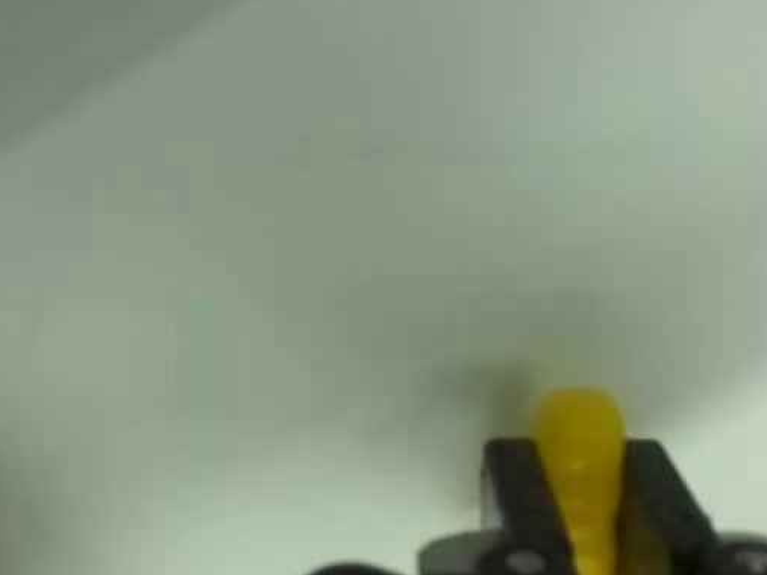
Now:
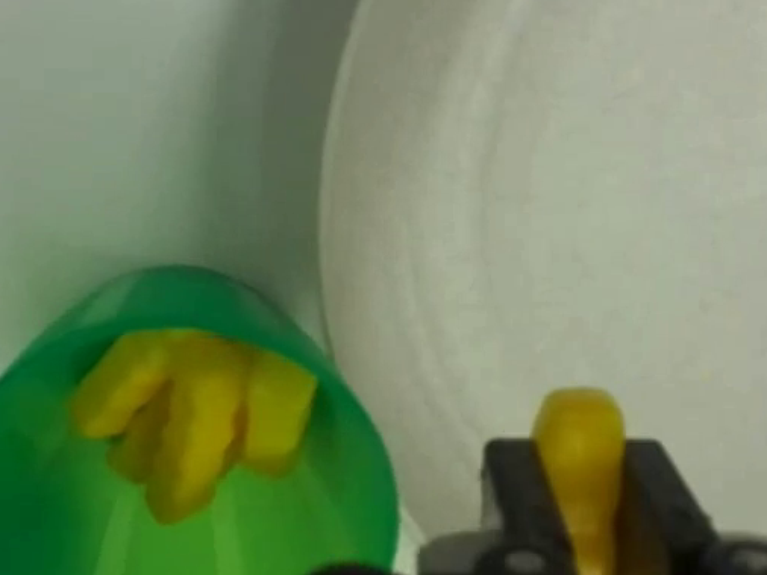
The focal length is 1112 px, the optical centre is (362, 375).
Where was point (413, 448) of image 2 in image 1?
out of view
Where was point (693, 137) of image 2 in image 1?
out of view
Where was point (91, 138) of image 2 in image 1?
out of view
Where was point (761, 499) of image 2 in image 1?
out of view
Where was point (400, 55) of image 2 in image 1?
out of view
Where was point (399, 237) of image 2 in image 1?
out of view
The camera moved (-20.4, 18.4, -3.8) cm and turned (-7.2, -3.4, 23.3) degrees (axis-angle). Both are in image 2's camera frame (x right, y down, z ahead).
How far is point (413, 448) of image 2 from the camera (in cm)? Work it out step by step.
Match in image 1: out of view, so can't triangulate
Depth by eye ≈ 26.6 cm
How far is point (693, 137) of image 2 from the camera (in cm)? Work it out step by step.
Match in image 1: out of view, so can't triangulate
Depth by eye ≈ 24.9 cm
